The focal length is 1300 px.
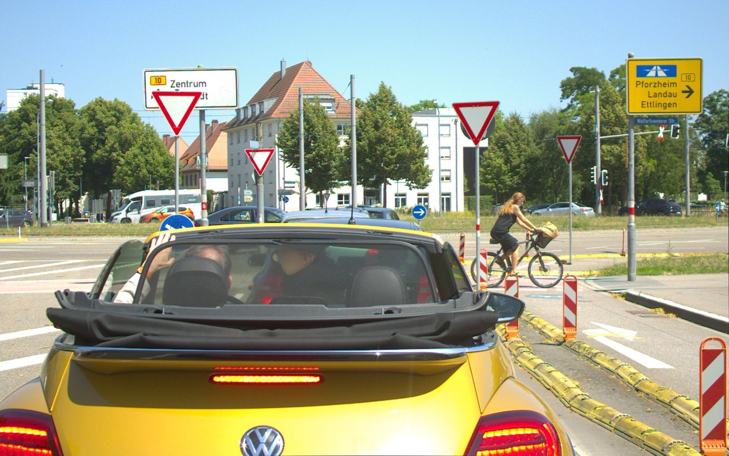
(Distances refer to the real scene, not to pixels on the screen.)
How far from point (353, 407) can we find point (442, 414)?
0.24 meters

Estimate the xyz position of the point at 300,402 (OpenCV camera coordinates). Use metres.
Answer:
(-0.16, 0.48, 3.47)

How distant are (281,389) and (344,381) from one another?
19cm

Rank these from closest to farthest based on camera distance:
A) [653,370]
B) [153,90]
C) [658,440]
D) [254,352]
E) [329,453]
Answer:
[329,453], [254,352], [658,440], [653,370], [153,90]

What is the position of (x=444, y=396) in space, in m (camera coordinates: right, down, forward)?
(0.22, 0.47, 3.53)

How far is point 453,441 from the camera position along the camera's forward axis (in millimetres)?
3447

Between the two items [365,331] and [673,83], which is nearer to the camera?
[365,331]

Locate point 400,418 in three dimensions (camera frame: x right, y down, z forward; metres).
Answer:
(0.10, 0.51, 3.45)

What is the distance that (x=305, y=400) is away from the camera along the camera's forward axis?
11.5 feet

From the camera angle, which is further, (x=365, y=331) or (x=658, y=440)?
(x=658, y=440)

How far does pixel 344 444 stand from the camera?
338 cm

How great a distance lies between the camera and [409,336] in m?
3.73

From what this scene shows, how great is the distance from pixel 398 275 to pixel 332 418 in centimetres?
128

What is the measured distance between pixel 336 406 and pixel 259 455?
0.28 metres

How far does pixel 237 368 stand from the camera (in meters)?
3.58

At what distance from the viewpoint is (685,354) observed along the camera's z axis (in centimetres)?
1367

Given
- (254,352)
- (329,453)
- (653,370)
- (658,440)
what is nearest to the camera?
(329,453)

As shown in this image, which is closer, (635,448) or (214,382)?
(214,382)

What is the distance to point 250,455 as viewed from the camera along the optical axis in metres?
3.24

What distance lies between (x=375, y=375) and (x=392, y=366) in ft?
0.74

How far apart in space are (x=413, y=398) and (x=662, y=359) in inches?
403

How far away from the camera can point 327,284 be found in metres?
4.64

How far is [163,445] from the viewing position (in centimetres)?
339
